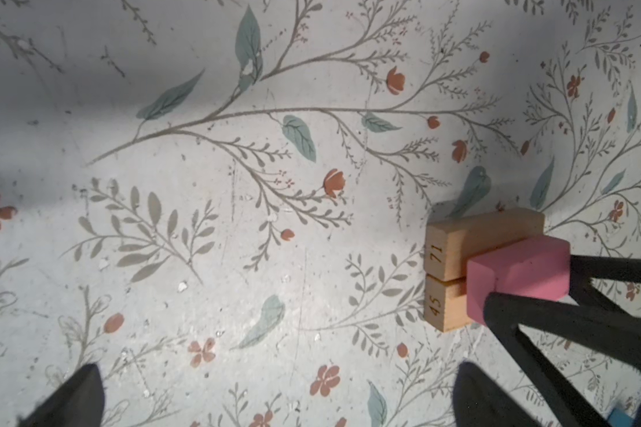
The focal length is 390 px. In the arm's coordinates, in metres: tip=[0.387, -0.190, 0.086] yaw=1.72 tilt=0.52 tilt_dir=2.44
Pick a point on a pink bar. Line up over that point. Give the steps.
Pink bar: at (526, 268)
Spot straight below the gripper: (203, 274)
Gap right in the image ≈ 0.150 m
Gap up in the image ≈ -0.010 m
Image right, in the arm's axes = (cos(yaw), sin(yaw)) = (cos(1.72), sin(1.72)) = (-0.149, 0.989)
Image up, in the arm's axes = (-sin(yaw), cos(yaw)) = (-0.989, -0.149)
Move = gap right × image right + gap up × image up = 0.150 × (-0.149, 0.989) + (-0.010) × (-0.989, -0.149) = (-0.012, 0.150) m
Goal = tip + move = (0.387, -0.190) + (-0.012, 0.150) = (0.375, -0.040) m
Length of the move = √((-0.012)² + 0.150²) = 0.150 m
Lined up before moving (within 0.02 m)? 0.150 ≥ 0.02, so no
